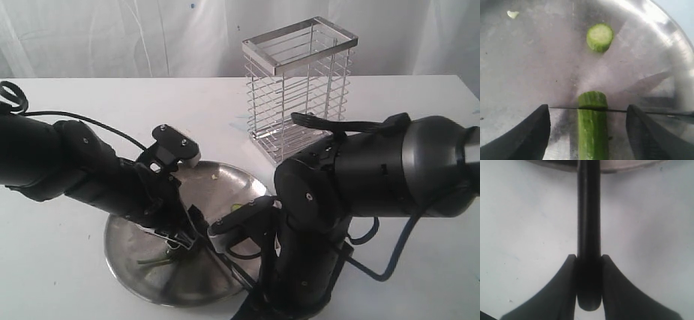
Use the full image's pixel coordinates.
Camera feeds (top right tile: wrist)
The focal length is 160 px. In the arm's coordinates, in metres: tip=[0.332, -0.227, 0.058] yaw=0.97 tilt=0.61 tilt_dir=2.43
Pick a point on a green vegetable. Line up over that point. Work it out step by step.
Green vegetable: pixel (593, 129)
Where the gripper would land: (587, 116)
Gap right in the picture: about 0.005 m
Gap up in the picture: about -0.010 m
Picture right, in the arm's axes = (cos(yaw), sin(yaw)) = (cos(0.97), sin(0.97)) = (0.565, 0.825)
Picture up, in the arm's axes = (-sin(yaw), cos(yaw)) = (-0.825, 0.565)
Move = gap right * picture right + gap up * picture up = 0.005 * (0.565, 0.825) + (-0.010) * (-0.825, 0.565) = (0.011, -0.002) m
Target = tip + move = (0.332, -0.227) + (0.011, -0.002) = (0.343, -0.229) m
Length of the move = sqrt(0.011^2 + (-0.002)^2) = 0.011 m
Lined up to begin with (within 0.02 m)? 0.011 < 0.02, so yes
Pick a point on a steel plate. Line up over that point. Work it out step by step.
Steel plate: pixel (529, 66)
Where the gripper would land: (587, 116)
Gap right in the picture: about -0.055 m
Gap up in the picture: about 0.046 m
Picture right, in the arm's axes = (cos(yaw), sin(yaw)) = (cos(0.97), sin(0.97)) = (0.565, 0.825)
Picture up, in the arm's axes = (-sin(yaw), cos(yaw)) = (-0.825, 0.565)
Move = gap right * picture right + gap up * picture up = -0.055 * (0.565, 0.825) + 0.046 * (-0.825, 0.565) = (-0.069, -0.019) m
Target = tip + move = (0.332, -0.227) + (-0.069, -0.019) = (0.263, -0.246) m
Length of the move = sqrt((-0.069)^2 + (-0.019)^2) = 0.072 m
Lined up to begin with (within 0.02 m)? 0.072 >= 0.02, so no
